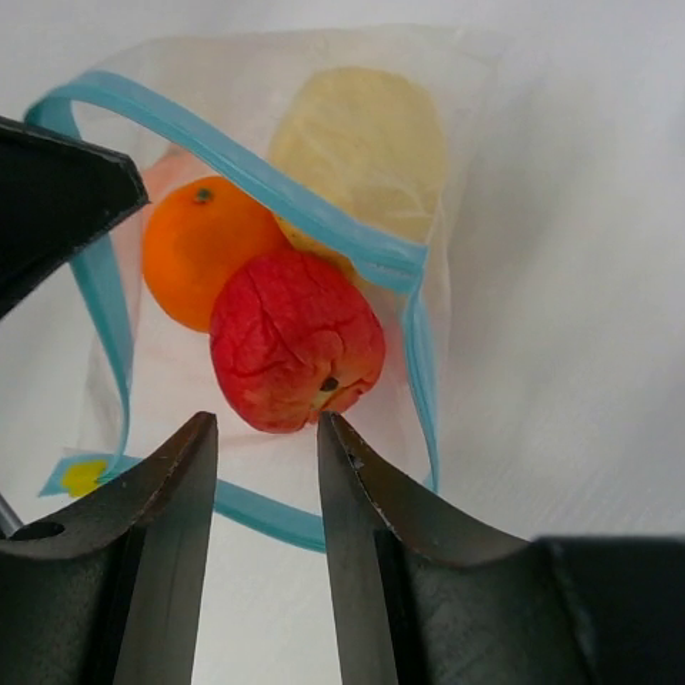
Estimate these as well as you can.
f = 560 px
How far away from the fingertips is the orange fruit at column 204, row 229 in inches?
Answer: ~3.5 inches
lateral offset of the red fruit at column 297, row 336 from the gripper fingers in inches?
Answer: right: 0.4 inches
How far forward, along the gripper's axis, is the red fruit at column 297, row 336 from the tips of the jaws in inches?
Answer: ~1.6 inches
